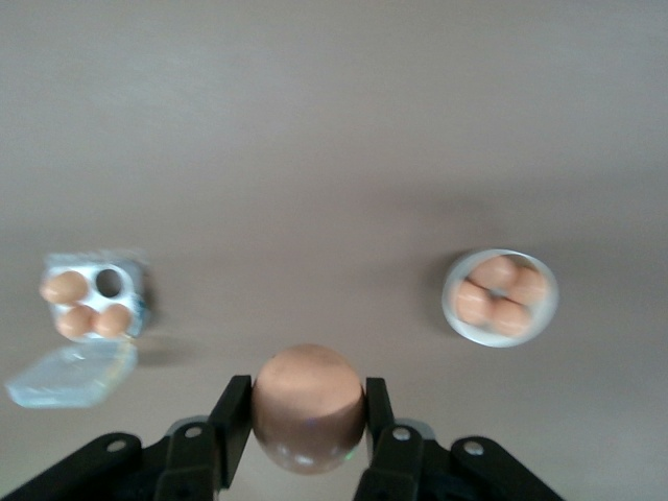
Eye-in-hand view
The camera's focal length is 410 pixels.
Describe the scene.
A black two-fingered gripper holds a brown egg above a plain grey-beige surface. On the left is an open clear carton with three eggs and one empty slot. On the right is a round white container holding four eggs.
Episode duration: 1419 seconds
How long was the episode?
1419 seconds
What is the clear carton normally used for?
It is used to store and protect eggs.
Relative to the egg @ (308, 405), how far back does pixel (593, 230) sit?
33.8 centimetres.
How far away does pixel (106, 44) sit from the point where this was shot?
43.8 centimetres.
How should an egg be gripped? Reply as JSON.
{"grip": "gentle", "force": "low", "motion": "slow and smooth", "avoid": "squeezing or dropping"}
